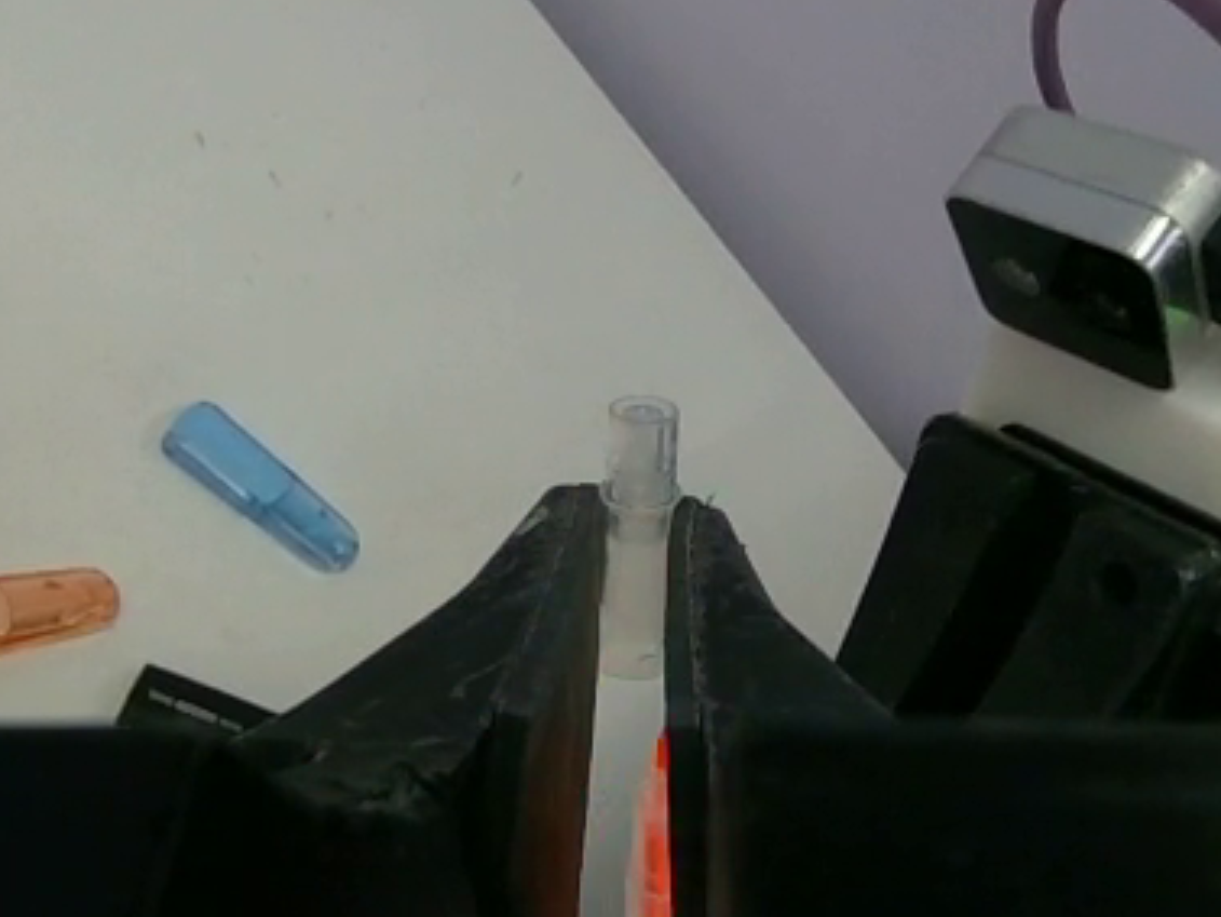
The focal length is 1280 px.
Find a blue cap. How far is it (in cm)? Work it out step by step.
Position in the image: (225, 458)
Opposite edges: (176, 418), (353, 560)
Apparent size = sqrt((353 - 176)^2 + (560 - 418)^2) = 227 px
Real size ≈ 8.5 cm
Depth = focal length * real size / apparent size = 1280 * 8.5 / 227 = 47.9 cm
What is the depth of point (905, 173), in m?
0.760
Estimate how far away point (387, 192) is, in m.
0.634
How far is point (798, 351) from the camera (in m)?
0.779
